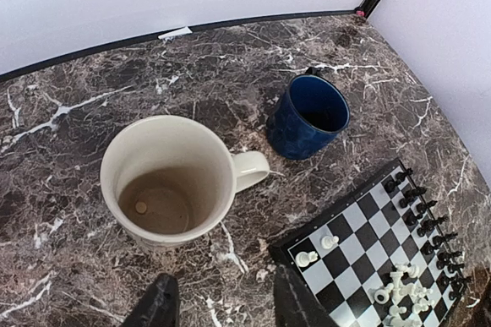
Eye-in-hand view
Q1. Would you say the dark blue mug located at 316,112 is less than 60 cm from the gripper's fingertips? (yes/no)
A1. Yes

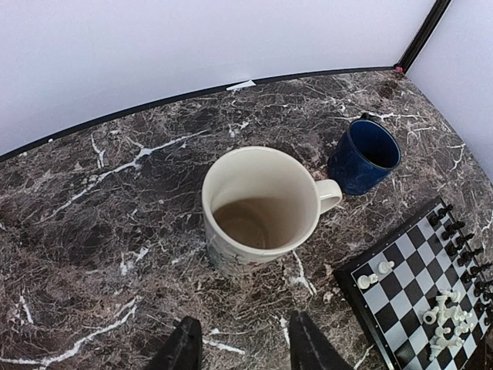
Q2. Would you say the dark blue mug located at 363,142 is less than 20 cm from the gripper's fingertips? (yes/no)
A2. No

